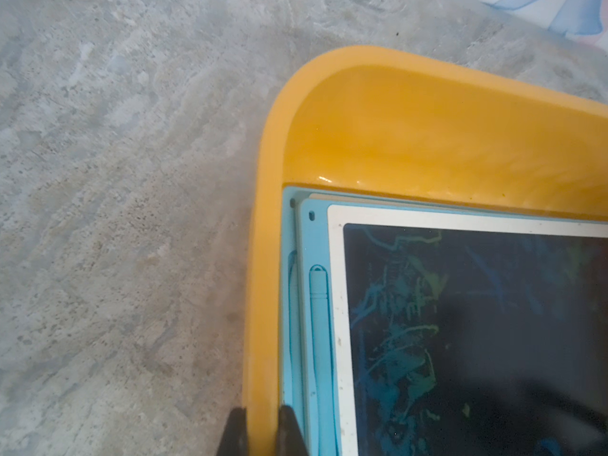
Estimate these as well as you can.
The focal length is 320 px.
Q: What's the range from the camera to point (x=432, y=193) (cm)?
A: 19.5
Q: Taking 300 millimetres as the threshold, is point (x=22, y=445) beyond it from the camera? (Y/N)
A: N
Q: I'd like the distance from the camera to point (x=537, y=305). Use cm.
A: 19.2
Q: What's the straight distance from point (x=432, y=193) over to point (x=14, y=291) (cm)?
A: 21.2
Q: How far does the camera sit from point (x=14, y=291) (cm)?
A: 11.6
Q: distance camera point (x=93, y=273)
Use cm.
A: 13.0
